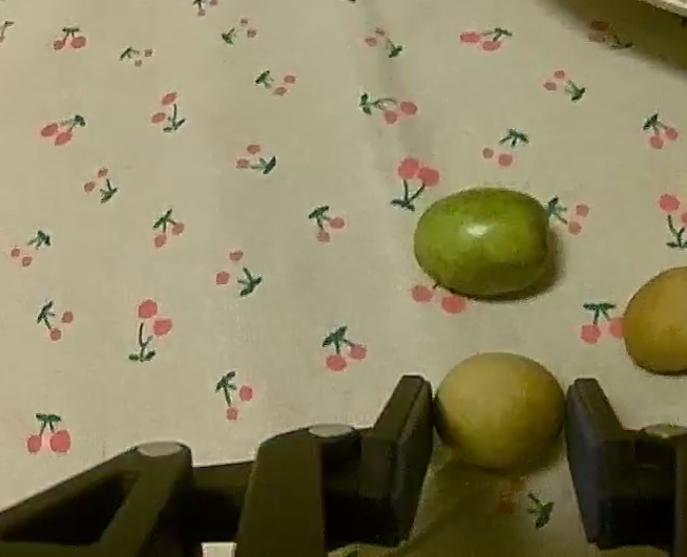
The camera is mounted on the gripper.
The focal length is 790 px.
The pale yellow fruit located at <498, 410> has a depth from the camera of 15 cm.
The distance separating point <391, 111> and the pale yellow fruit located at <498, 410> is roughly 12 cm.
The z-distance from the camera to point <142, 507> is 9 cm.
Looking through the camera, point <169, 407> is about 20 cm away.
Relative to point <488, 359>, point <391, 111> is further back by 8 cm.
The camera sees point <438, 98> at a depth of 24 cm.
Looking at point <89, 89> and point <53, 392>, the camera sits closer to point <53, 392>.
The distance separating point <142, 507> and point <438, 98> is roughly 18 cm.
